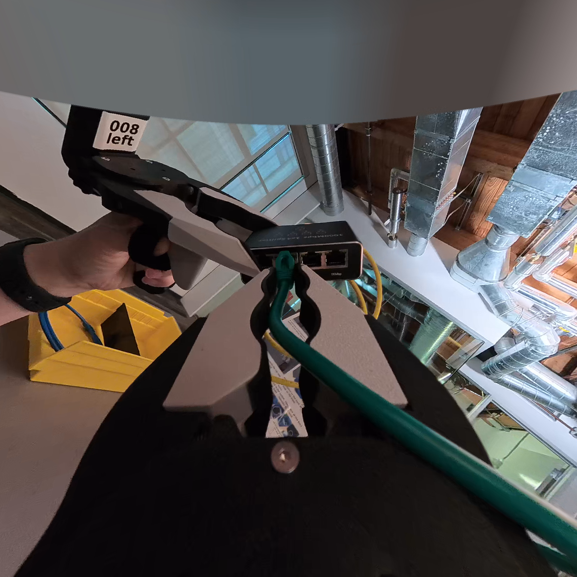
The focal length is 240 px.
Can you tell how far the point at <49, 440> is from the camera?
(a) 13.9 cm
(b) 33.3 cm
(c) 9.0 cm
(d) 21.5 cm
b
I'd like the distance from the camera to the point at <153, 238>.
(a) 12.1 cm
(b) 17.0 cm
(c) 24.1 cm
b
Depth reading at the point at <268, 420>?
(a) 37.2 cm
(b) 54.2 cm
b
